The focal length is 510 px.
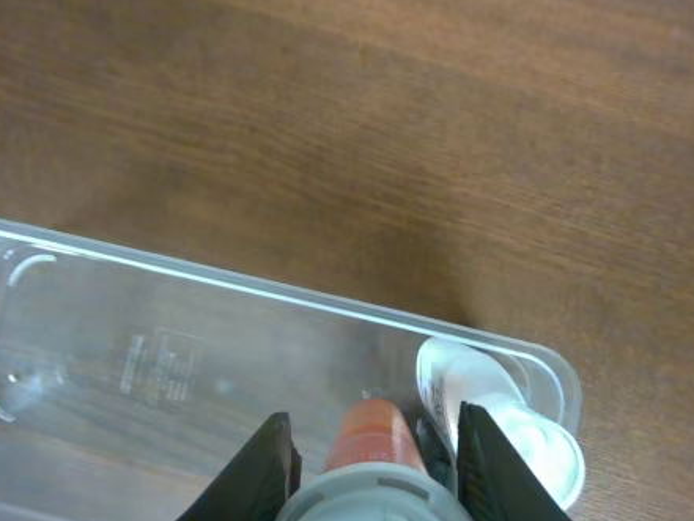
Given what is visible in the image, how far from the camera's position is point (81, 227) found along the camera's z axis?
12.23 inches

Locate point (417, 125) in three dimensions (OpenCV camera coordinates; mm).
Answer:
(43, -82, 308)

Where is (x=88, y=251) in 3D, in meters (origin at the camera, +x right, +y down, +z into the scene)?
(-0.156, -0.006, 0.309)

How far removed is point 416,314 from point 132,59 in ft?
0.770

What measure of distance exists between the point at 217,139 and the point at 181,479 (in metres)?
0.203

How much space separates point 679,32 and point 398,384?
276 mm

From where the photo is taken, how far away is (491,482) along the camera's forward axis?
6.9 cm

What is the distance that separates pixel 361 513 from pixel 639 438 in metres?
0.287

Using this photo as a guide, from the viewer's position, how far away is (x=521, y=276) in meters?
0.301

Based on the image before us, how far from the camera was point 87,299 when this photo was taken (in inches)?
12.12

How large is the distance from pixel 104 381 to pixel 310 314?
5.08 inches

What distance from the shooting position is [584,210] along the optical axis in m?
0.302

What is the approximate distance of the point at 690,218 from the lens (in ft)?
0.985

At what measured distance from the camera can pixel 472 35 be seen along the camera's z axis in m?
0.310

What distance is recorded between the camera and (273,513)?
3.12 inches

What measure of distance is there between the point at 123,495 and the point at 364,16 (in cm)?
32.2

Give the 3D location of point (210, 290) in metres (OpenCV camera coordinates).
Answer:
(-0.082, 0.018, 0.306)

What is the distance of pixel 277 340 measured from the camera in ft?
0.994
